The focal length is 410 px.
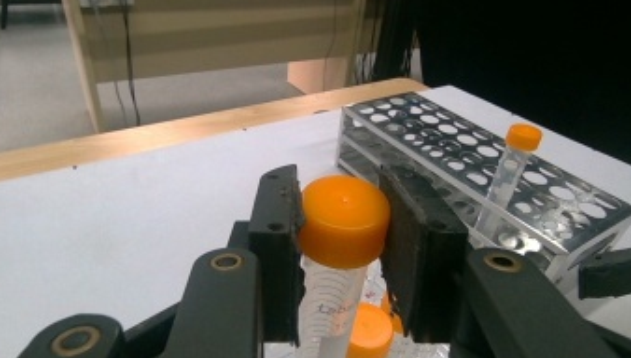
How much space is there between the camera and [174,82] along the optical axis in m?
2.40

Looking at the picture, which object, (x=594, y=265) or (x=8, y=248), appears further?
(x=8, y=248)

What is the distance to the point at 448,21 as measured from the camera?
4.853 ft

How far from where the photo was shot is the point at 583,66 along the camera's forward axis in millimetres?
1113

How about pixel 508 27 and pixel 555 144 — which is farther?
pixel 508 27

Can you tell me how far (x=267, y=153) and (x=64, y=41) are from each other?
3.24 meters

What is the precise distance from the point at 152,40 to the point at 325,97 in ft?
3.63

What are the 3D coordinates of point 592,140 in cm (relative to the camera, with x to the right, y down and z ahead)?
(75.1, -10.3, 113.4)

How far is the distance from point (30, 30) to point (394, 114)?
12.291 ft

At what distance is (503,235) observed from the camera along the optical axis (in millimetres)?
308

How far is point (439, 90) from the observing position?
700 mm

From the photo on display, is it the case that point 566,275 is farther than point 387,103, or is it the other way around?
point 387,103

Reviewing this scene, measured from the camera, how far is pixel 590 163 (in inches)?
20.67

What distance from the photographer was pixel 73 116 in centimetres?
197.9

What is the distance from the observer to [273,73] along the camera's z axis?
267.1cm

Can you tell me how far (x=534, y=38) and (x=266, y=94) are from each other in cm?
149.7

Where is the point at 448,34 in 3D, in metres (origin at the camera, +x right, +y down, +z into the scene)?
(0.477, -0.519, 1.495)

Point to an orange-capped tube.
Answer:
[340,224]
